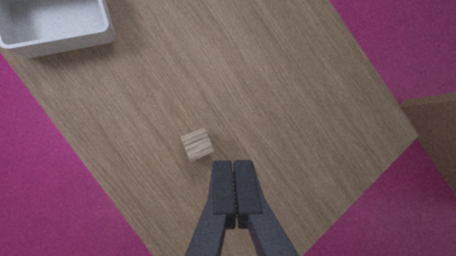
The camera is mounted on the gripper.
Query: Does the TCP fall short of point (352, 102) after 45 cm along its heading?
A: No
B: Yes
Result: A
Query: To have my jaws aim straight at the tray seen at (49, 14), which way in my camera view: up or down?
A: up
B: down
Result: A
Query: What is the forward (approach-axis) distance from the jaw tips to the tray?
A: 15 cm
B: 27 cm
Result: B
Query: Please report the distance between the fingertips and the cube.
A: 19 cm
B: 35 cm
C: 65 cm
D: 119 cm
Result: A
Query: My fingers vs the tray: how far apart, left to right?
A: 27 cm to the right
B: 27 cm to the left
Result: B
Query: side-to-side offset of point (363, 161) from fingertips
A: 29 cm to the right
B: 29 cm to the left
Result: A
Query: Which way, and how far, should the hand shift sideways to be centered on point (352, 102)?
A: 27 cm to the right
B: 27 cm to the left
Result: A
